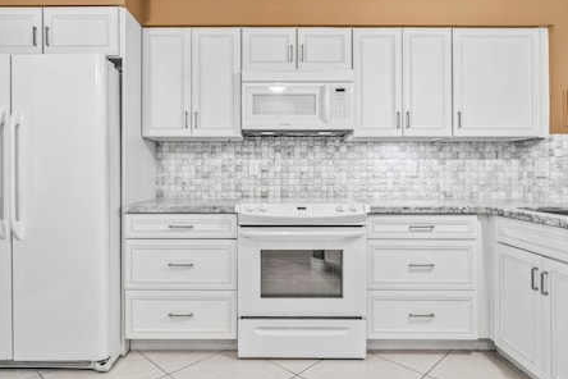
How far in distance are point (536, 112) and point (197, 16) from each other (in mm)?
2481

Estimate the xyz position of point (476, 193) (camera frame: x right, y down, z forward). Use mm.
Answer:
(1490, 30, 2939)

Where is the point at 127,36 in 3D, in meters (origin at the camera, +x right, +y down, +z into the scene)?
(-0.99, -0.97, 2.38)

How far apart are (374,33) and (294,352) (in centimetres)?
216

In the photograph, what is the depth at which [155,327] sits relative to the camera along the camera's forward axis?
2.42 meters

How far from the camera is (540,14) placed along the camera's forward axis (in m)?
2.58

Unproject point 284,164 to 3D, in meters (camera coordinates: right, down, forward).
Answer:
(0.01, -0.20, 3.00)

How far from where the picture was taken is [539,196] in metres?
2.76

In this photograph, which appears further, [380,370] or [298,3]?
[298,3]

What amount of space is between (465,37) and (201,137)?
2.01m

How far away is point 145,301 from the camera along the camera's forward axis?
7.91 feet

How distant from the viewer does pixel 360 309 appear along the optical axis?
233 centimetres

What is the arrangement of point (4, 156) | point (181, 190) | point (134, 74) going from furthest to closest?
point (181, 190) → point (134, 74) → point (4, 156)

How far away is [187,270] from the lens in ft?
7.88

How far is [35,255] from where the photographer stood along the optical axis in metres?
2.16

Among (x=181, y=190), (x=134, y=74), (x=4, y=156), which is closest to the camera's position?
(x=4, y=156)

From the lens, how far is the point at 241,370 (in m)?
2.24

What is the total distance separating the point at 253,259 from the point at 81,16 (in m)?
1.84

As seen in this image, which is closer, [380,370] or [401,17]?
[380,370]

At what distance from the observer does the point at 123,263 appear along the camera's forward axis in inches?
94.6

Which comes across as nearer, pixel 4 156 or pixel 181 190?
pixel 4 156

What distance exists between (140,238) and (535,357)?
2249 mm

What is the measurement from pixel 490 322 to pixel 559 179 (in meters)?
1.17
